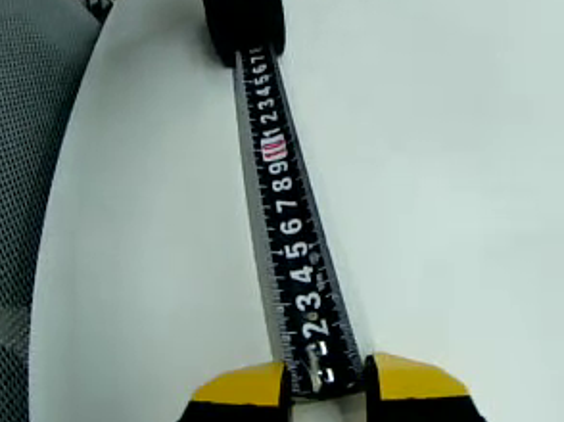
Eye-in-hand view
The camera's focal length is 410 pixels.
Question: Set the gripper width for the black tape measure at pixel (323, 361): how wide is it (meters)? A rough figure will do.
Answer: 0.03 m

